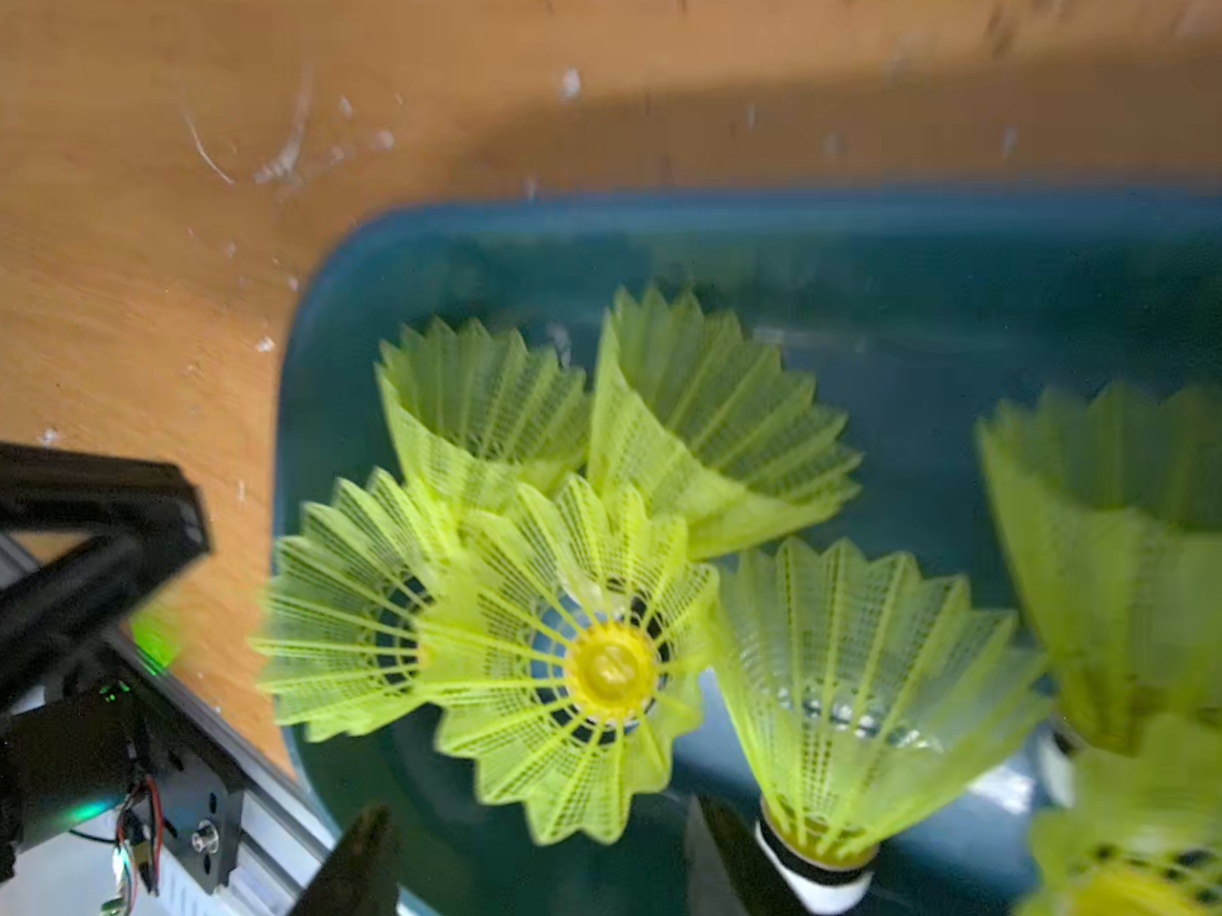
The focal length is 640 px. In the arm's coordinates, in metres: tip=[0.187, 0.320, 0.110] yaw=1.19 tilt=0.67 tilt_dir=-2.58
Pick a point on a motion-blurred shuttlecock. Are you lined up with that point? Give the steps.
Motion-blurred shuttlecock: pixel (575, 630)
Where the gripper would land if lowered straight down: (645, 718)
Offset right in the image ≈ -0.019 m
Offset up in the image ≈ 0.014 m
Image right, in the arm's axes = (cos(yaw), sin(yaw)) = (cos(1.19), sin(1.19)) = (0.372, 0.928)
Image up, in the arm's axes = (-sin(yaw), cos(yaw)) = (-0.928, 0.372)
Move = offset right × image right + offset up × image up = -0.019 × (0.372, 0.928) + 0.014 × (-0.928, 0.372) = (-0.020, -0.012) m
Target = tip + move = (0.187, 0.320) + (-0.020, -0.012) = (0.167, 0.308) m
Length of the move = √((-0.020)² + (-0.012)²) = 0.023 m
Lined up (within 0.02 m)? 0.023 ≥ 0.02, so no
